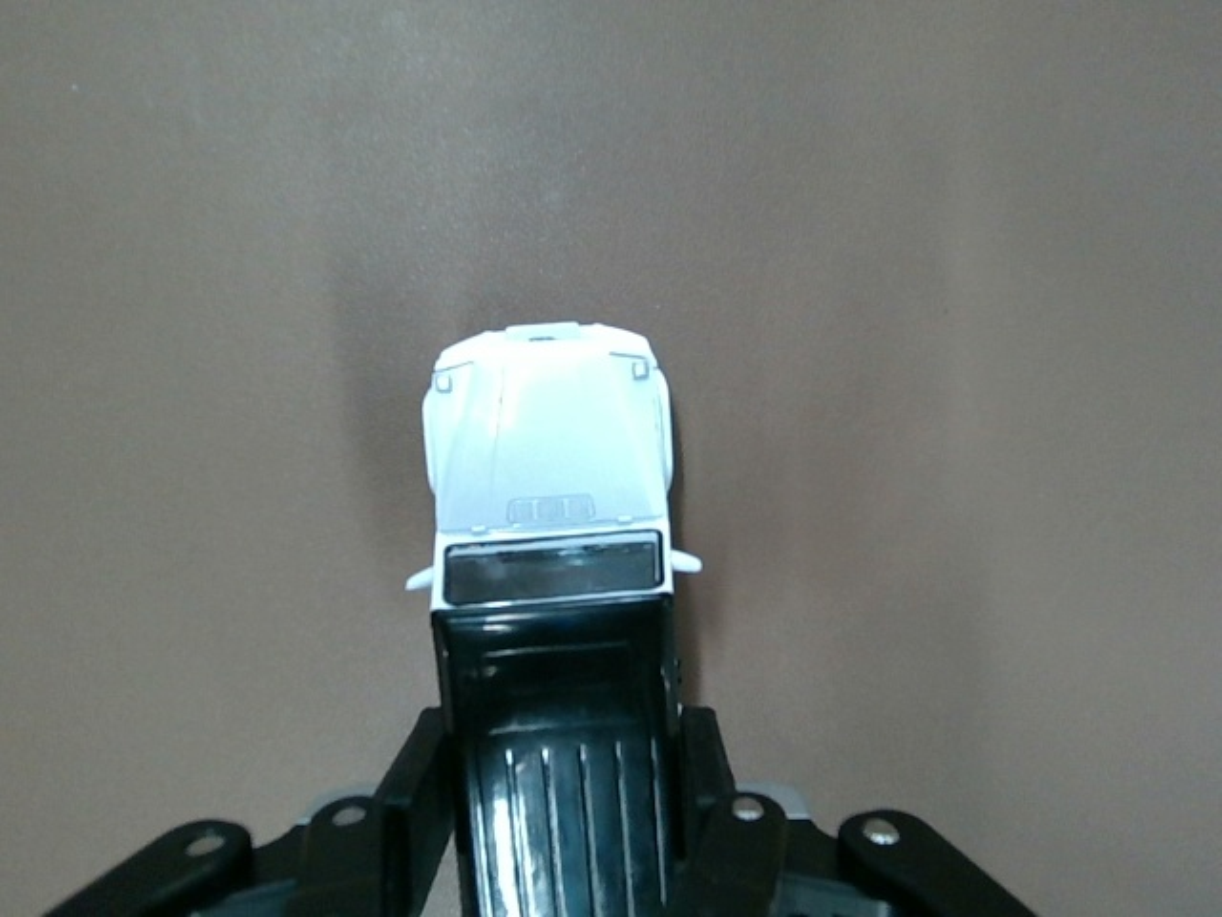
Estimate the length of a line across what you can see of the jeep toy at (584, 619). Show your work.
Physical size ≈ 4.2 cm
Endpoints: (434, 619), (673, 619)
Size in the image = 673 − 434 = 239 px
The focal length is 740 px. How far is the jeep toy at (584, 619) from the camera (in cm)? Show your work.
Distance from the camera = focal length × physical size ÷ size in the image = 740 × 4.2 ÷ 239 = 13.0 cm
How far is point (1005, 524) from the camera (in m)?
0.180
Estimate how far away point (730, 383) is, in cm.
17.4
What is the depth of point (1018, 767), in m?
0.187
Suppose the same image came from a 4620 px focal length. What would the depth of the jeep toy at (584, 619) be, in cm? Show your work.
Distance from the camera = focal length × physical size ÷ size in the image = 4620 × 4.2 ÷ 239 = 81.2 cm
